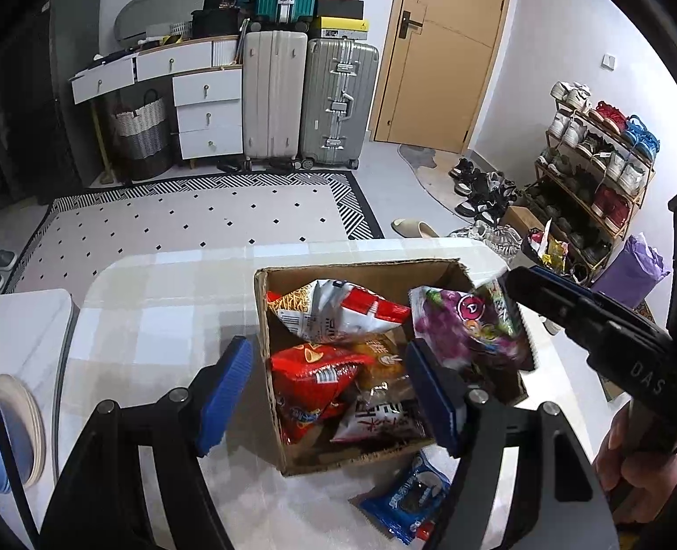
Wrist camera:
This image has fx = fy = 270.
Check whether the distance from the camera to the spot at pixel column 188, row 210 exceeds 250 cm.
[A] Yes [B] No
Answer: B
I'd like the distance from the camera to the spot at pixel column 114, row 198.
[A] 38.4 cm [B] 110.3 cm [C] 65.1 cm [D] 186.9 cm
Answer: B
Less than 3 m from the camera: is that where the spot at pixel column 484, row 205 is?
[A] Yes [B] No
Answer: A
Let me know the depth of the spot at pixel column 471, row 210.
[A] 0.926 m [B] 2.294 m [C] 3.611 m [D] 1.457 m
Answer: D
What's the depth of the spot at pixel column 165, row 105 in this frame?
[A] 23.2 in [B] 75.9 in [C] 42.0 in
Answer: C
